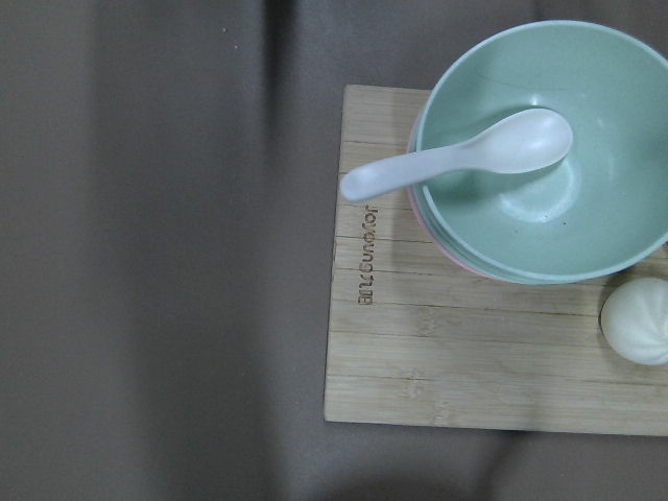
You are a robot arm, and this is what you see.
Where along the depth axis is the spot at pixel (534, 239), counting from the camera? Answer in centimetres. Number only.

28.2

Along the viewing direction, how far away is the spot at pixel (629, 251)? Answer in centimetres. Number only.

23.6

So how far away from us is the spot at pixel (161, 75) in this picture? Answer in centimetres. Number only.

34.9

